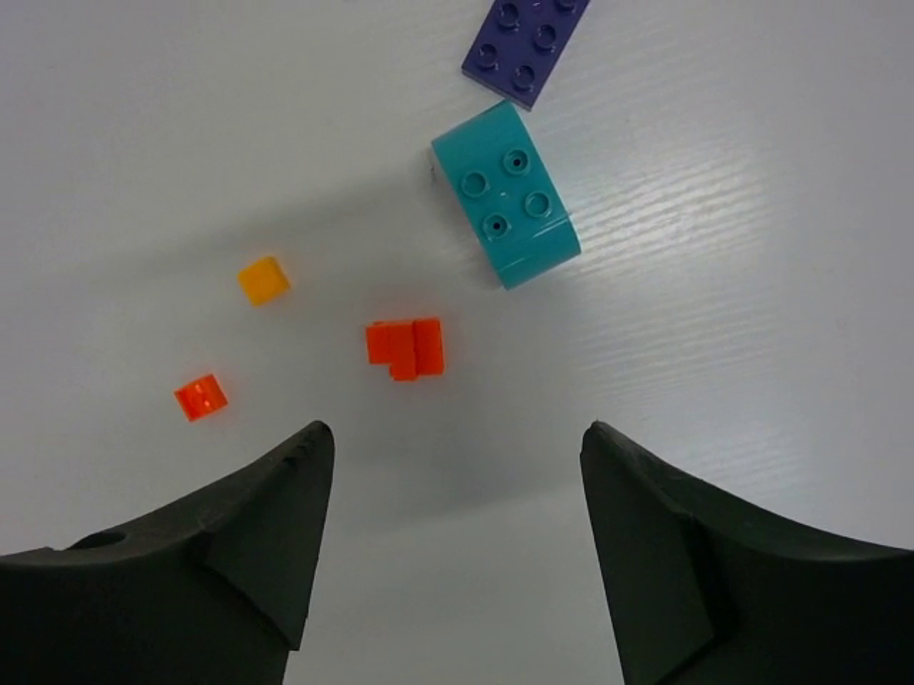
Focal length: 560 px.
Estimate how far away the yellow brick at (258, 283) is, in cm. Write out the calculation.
Physical size ≈ 1.8 cm
Opposite edges: (244, 291), (281, 271)
Apparent size = √((281 − 244)² + (291 − 271)²) = 42 px
Distance = focal length × physical size / apparent size = 560 × 1.8 / 42 = 24.0 cm
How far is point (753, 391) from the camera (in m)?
0.241
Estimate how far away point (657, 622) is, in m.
0.092
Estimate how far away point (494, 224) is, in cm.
19.7
